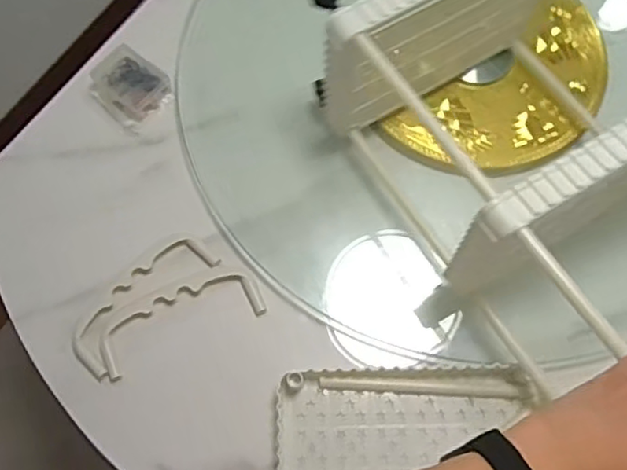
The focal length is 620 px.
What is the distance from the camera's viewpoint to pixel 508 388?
684 millimetres

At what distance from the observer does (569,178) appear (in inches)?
20.42

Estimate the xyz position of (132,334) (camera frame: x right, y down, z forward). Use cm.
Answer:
(-20.7, 11.3, 70.6)

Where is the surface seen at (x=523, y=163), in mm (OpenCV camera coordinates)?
(256, -88, 763)

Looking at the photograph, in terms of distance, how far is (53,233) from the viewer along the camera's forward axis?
74.0 centimetres

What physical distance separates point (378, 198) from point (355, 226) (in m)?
0.045

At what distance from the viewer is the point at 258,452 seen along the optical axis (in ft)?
2.239

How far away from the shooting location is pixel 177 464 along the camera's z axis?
0.666 m

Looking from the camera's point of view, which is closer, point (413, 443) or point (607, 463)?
point (607, 463)

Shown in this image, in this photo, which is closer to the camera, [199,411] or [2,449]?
[199,411]

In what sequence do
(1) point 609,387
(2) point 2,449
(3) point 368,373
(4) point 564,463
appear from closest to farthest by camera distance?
(4) point 564,463 → (1) point 609,387 → (3) point 368,373 → (2) point 2,449

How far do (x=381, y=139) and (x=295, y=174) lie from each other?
11.9cm

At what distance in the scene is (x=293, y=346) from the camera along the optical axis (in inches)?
28.01

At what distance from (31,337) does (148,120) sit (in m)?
0.305

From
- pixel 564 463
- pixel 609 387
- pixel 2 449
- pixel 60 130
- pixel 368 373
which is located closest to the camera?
pixel 564 463

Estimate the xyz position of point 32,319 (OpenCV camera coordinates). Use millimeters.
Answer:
(-325, 97, 710)

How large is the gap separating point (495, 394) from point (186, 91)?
0.532m

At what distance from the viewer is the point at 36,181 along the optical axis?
0.770 meters

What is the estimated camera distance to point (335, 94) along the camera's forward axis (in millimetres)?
708

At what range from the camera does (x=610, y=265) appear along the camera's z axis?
0.733m

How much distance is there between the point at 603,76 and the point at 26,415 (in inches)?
54.11

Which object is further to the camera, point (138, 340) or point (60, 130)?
point (60, 130)

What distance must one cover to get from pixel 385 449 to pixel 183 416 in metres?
0.221
